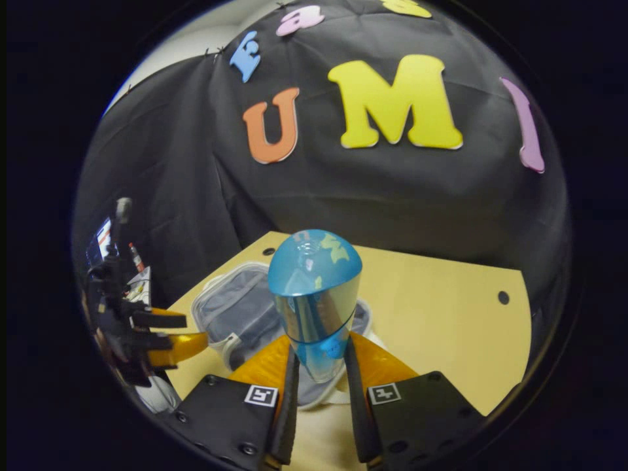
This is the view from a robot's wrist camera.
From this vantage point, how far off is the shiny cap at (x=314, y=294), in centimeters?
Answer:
7
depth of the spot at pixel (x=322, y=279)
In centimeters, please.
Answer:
7
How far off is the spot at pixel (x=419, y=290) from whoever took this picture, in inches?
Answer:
19
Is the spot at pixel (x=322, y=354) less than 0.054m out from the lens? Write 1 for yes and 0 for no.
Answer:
0
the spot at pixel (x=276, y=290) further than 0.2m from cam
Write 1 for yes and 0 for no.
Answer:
0
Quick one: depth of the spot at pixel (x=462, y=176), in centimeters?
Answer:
47
